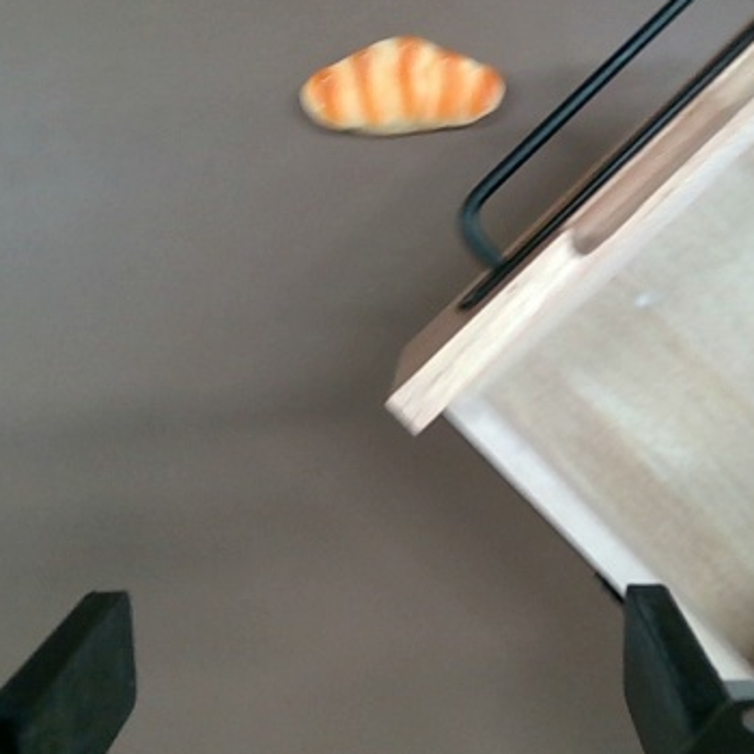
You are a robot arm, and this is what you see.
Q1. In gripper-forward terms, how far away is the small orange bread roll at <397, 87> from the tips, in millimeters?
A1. 416 mm.

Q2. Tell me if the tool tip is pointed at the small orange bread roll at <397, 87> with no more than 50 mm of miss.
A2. No.

